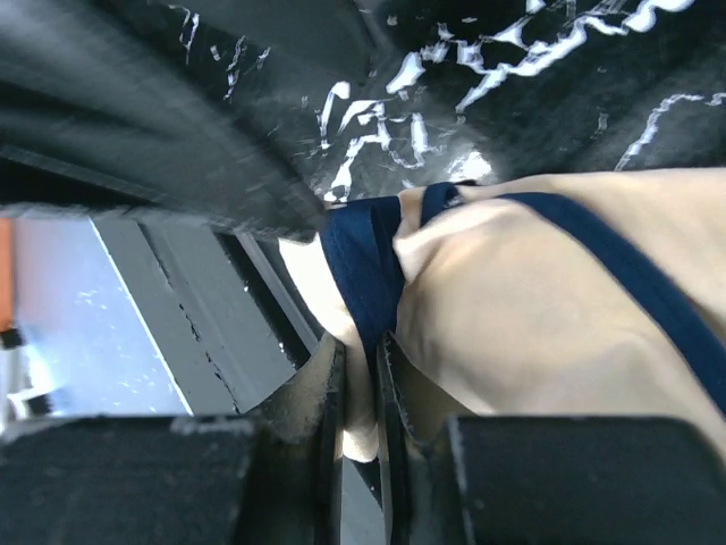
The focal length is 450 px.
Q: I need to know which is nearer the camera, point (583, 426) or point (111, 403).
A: Point (583, 426).
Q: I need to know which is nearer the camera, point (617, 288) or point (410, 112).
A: Point (617, 288).
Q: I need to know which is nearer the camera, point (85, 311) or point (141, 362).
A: Point (141, 362).
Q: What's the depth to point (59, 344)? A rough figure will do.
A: 485 mm.
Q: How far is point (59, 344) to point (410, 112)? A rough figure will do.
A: 507 mm.
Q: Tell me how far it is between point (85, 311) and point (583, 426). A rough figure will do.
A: 456 mm.
